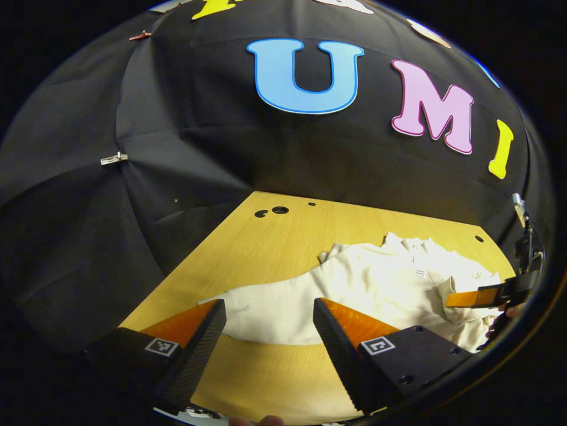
> Of point x=137, y=242 and the garment seen at x=364, y=290, which sits deeper in the scene? Use a full sentence.
Between point x=137, y=242 and the garment seen at x=364, y=290, the more distant from the lens is point x=137, y=242.
> how far away is point x=229, y=252 from the camera in this shot
Use a full sentence.
From the lens, point x=229, y=252 is about 39.9 cm away.
> what is distance of point x=175, y=112 to the camera
Use a full sentence.
Point x=175, y=112 appears at a camera distance of 49.6 cm.
> Let me know the depth of point x=372, y=328. Use a full sentence.
The estimated depth of point x=372, y=328 from the camera is 8.7 cm.
> Does point x=225, y=341 appear deeper in the image than point x=251, y=160? (yes/no)
No
